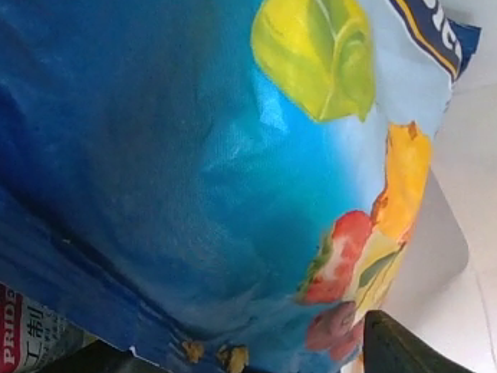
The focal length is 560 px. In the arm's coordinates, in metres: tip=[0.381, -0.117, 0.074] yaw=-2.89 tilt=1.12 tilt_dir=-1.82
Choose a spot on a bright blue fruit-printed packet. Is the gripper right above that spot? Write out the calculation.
Bright blue fruit-printed packet: at (132, 116)
Spot straight below the gripper: (267, 320)
Error right in the image ~ -0.060 m
Error up in the image ~ 0.036 m
Image right, in the arm's axes = (cos(yaw), sin(yaw)) = (cos(-2.89), sin(-2.89)) = (-0.969, -0.249)
Image up, in the arm's axes = (-sin(yaw), cos(yaw)) = (0.249, -0.969)
Move = error right * image right + error up * image up = -0.060 * (-0.969, -0.249) + 0.036 * (0.249, -0.969) = (0.067, -0.020) m
Goal = tip + move = (0.381, -0.117) + (0.067, -0.020) = (0.448, -0.137) m
Distance to move = sqrt(0.067**2 + (-0.020)**2) = 0.070 m
Lined up (within 0.02 m)? 0.070 >= 0.02, so no
